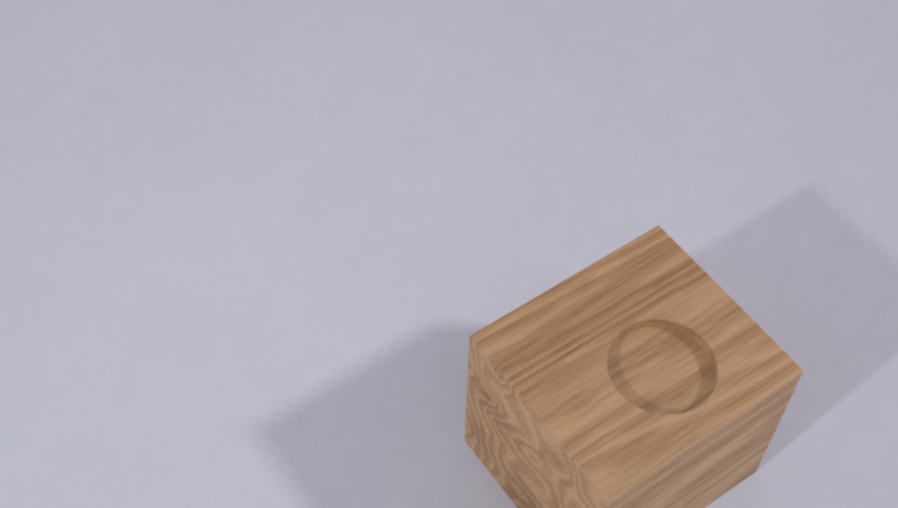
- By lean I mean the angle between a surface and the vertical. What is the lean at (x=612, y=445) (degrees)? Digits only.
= 90
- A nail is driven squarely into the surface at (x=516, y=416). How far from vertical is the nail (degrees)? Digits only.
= 90
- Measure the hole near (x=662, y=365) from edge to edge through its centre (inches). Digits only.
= 1.1
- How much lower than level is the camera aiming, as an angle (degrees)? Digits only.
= 54
